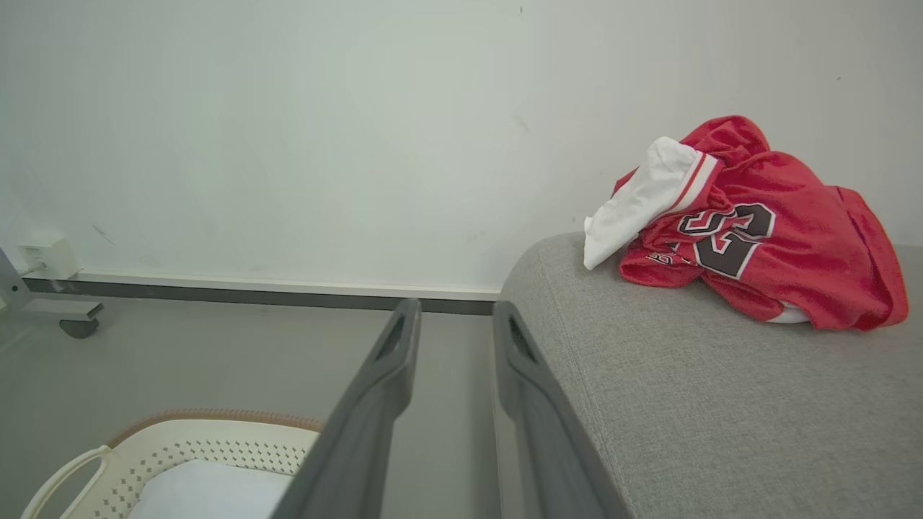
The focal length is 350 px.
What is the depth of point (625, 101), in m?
0.588
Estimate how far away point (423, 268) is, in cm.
79.0
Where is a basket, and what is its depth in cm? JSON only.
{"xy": [239, 438], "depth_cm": 45.0}
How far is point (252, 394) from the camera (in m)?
0.640
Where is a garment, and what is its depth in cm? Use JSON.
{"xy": [776, 235], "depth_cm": 26.8}
